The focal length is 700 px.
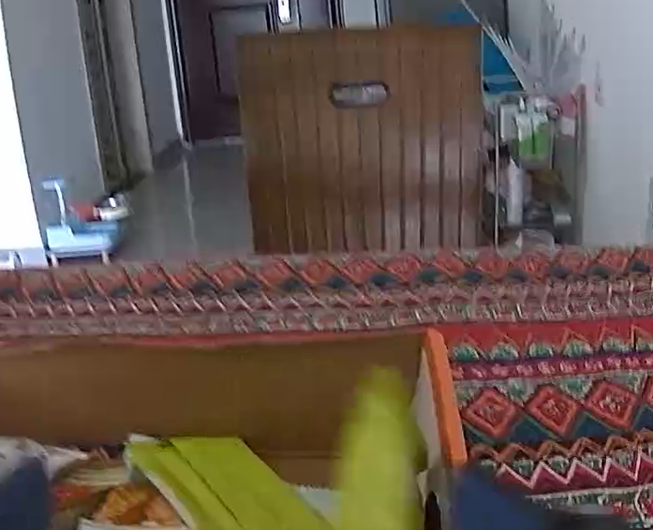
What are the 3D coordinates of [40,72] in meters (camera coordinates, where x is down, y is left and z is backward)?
(-0.854, 1.220, -2.769)

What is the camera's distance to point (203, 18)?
4.484 meters

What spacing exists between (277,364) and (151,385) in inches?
2.55

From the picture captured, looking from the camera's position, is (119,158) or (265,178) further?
(119,158)

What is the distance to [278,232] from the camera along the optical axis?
1168mm

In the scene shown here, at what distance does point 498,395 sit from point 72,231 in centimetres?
279.6

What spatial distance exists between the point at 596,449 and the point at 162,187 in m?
3.672

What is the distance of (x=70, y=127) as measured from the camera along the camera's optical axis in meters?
3.072

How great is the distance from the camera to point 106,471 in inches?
12.86

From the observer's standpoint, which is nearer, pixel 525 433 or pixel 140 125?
pixel 525 433

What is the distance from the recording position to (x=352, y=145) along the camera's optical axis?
1.103 m

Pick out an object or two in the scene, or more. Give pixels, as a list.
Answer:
- green nut bar [373,518]

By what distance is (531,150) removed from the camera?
1.832 meters

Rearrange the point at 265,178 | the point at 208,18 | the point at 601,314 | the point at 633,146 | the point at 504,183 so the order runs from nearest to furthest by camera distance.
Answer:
the point at 601,314 < the point at 265,178 < the point at 633,146 < the point at 504,183 < the point at 208,18

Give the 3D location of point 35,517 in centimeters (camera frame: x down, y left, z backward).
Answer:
(4.7, 5.3, -11.5)

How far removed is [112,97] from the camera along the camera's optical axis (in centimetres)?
358.5

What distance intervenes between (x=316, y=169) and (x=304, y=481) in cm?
84.1

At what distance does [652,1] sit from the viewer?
50.45 inches
